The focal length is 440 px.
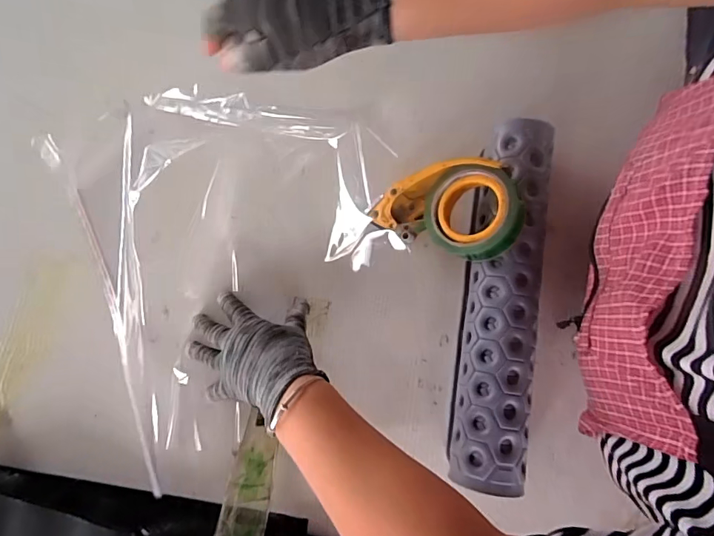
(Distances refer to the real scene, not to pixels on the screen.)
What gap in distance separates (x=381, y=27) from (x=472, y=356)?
325mm

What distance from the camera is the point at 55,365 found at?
0.522m

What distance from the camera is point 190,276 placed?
536 millimetres

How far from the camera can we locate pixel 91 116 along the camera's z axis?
56.2cm

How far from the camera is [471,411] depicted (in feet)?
1.476

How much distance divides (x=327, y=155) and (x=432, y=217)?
157mm

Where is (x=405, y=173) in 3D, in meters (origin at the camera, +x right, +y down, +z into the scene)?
(0.062, -0.122, 0.565)

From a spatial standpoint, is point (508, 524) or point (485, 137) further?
point (485, 137)

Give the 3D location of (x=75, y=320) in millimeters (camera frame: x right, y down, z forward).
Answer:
(-344, 65, 536)

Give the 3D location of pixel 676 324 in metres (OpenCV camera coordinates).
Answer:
(0.203, 0.036, 0.278)

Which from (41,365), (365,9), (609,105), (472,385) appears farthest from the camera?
(609,105)

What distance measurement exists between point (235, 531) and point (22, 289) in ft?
1.249

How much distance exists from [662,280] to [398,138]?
0.362 metres

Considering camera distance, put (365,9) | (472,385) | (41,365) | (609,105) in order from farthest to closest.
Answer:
1. (609,105)
2. (41,365)
3. (472,385)
4. (365,9)

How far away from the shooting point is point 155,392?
0.503m

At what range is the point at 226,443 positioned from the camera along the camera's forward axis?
49.4cm

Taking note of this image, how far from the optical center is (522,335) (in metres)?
0.454

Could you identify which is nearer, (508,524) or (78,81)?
(508,524)

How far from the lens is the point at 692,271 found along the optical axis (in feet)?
0.923

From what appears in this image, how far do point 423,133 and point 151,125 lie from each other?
0.350 metres

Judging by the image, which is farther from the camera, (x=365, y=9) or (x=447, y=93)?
(x=447, y=93)

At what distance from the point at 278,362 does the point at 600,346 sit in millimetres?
270

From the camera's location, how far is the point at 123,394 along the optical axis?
1.733 ft
